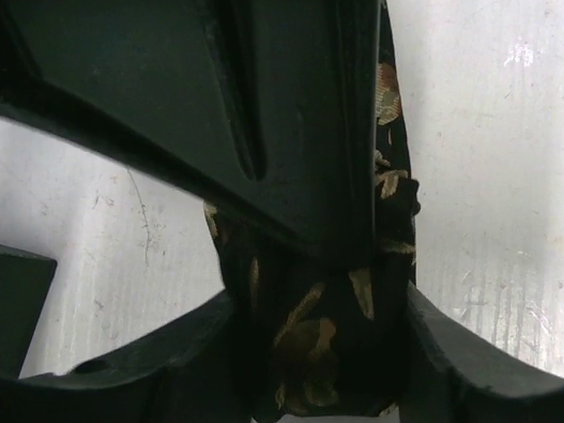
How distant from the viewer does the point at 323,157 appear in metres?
0.080

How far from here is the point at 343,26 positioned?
0.066 metres

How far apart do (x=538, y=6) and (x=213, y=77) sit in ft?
0.477

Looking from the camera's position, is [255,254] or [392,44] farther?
[392,44]

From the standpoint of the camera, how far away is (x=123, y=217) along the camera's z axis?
17.5 centimetres

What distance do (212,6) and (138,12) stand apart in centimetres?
1.0

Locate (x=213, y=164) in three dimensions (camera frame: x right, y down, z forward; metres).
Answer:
(-0.012, -0.008, 0.084)

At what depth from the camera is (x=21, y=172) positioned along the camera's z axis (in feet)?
0.612

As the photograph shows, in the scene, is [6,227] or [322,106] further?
[6,227]

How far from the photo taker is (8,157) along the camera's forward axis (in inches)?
7.43

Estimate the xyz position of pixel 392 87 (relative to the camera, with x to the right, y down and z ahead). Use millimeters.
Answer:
(38, -43, 157)

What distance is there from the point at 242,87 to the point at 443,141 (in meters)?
0.105

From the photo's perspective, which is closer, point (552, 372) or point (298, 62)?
point (298, 62)

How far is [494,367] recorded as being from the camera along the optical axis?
0.070 m

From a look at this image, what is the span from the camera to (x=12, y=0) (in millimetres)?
67

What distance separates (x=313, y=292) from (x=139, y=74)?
0.180ft

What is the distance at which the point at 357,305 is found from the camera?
0.102 metres

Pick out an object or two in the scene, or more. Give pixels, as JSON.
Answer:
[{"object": "bunched tie", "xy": [304, 359]}]
